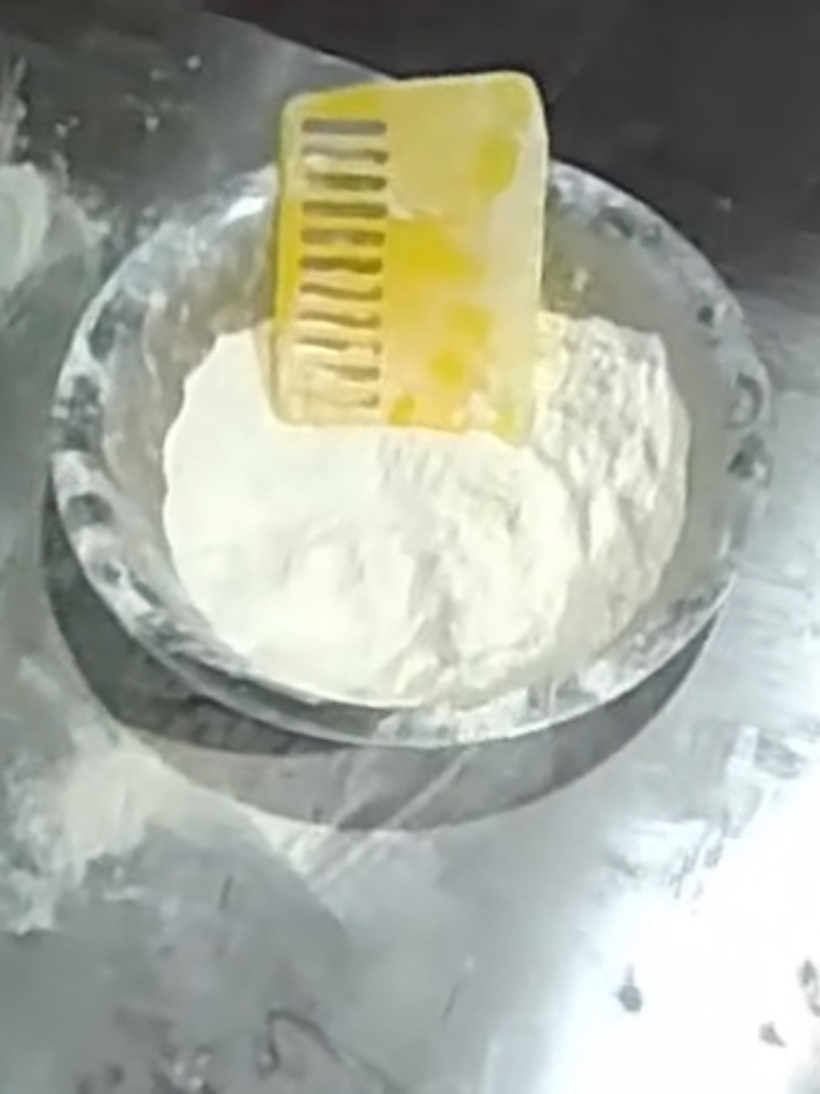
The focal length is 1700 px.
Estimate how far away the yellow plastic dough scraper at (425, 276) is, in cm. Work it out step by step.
Edge pixels: (408, 79), (406, 427)
Physical size ≈ 15.4 cm
Size in pixels = √((408 − 406)² + (427 − 79)²) = 348 px
Distance = focal length × physical size / size in pixels = 1700 × 15.4 / 348 = 75.2 cm
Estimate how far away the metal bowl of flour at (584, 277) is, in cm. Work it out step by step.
Edge pixels: (50, 462), (772, 462)
Physical size ≈ 30.6 cm
Size in pixels = 772 − 50 = 722 px
Distance = focal length × physical size / size in pixels = 1700 × 30.6 / 722 = 72.0 cm
